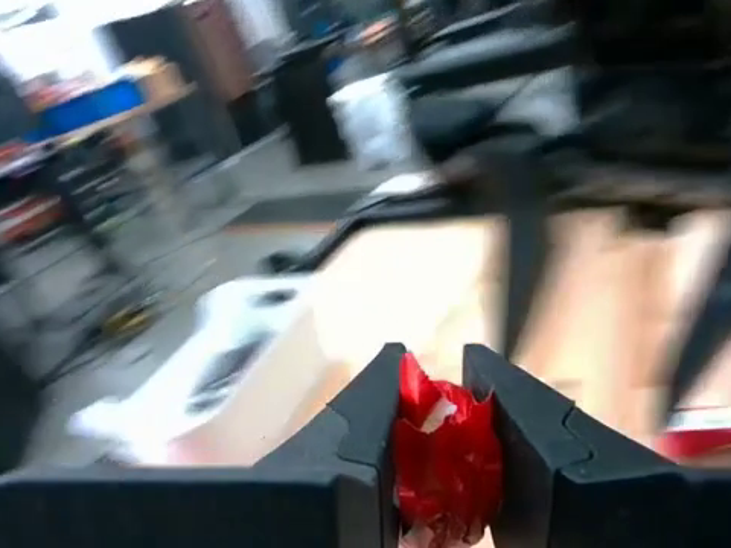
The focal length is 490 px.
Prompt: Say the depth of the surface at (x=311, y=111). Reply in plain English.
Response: Estimated at 14.2 feet.

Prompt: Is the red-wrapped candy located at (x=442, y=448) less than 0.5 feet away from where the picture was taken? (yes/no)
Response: yes

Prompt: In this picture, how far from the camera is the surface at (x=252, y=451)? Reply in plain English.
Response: The camera is 1.2 feet from the surface at (x=252, y=451).

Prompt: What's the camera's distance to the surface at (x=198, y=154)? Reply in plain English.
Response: Close to 14.8 feet.

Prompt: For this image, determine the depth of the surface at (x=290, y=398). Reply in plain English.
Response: Estimated at 1.4 feet.

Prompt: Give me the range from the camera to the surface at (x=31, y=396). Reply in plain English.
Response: Close to 7.7 feet.

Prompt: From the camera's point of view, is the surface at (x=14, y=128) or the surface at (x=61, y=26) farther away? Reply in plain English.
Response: The surface at (x=61, y=26), it's more distant.

